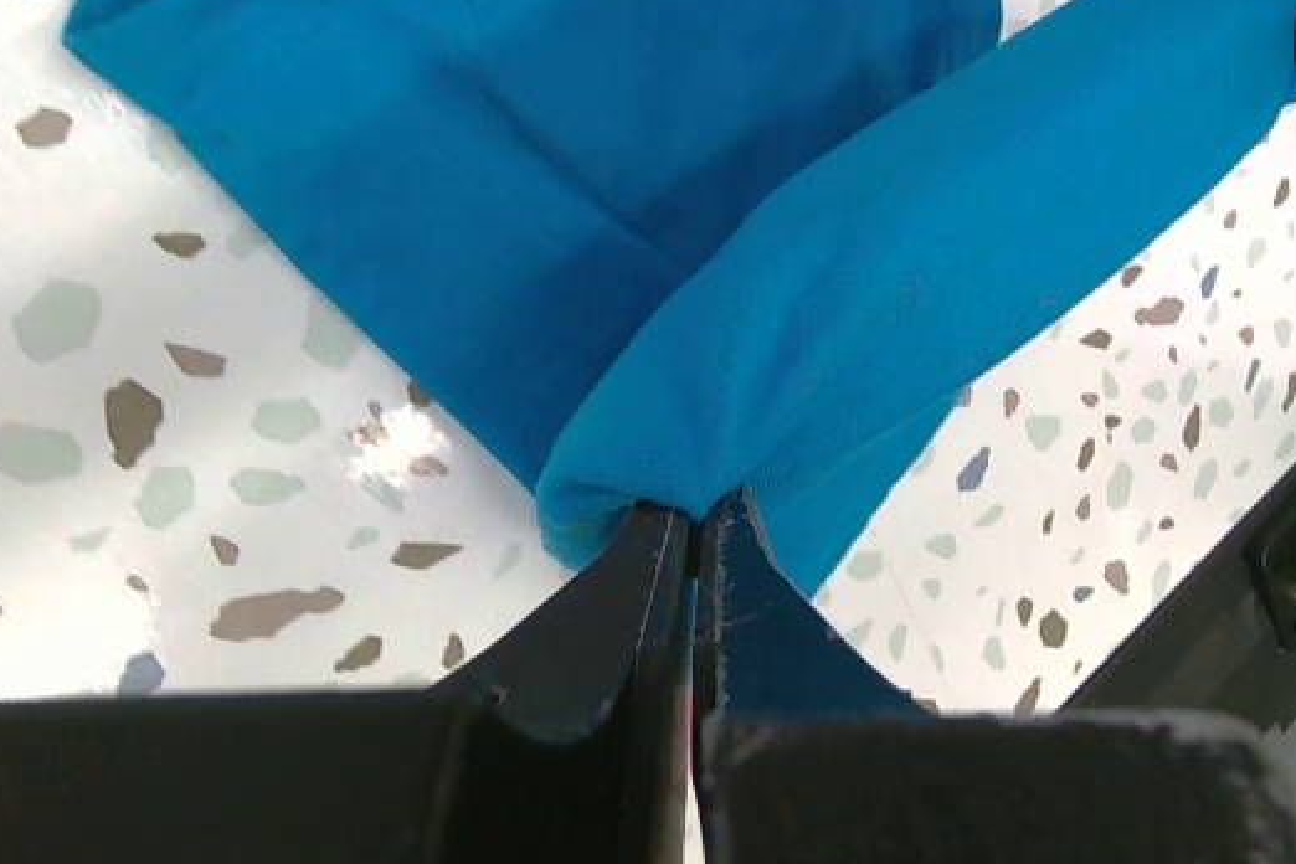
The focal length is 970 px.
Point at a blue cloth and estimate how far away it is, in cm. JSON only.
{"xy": [805, 363], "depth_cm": 14.4}
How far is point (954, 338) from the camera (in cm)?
16.1
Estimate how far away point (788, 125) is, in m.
0.296
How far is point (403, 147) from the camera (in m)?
0.242
